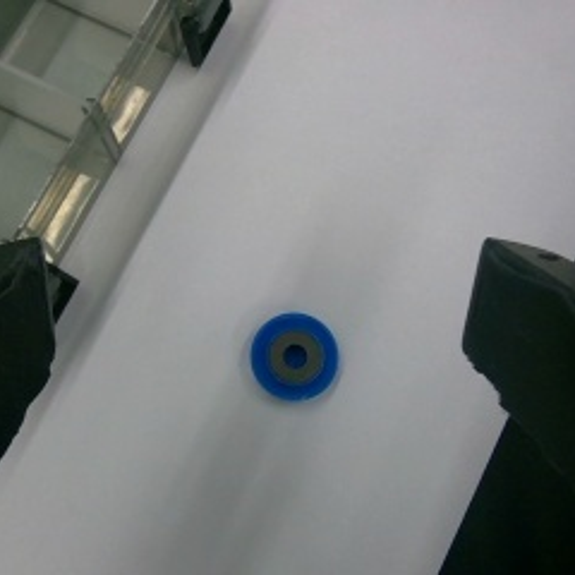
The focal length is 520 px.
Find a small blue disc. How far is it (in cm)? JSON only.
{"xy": [293, 350], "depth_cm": 17.7}
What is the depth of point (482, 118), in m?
0.19
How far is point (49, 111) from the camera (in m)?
0.18
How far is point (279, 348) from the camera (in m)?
0.17
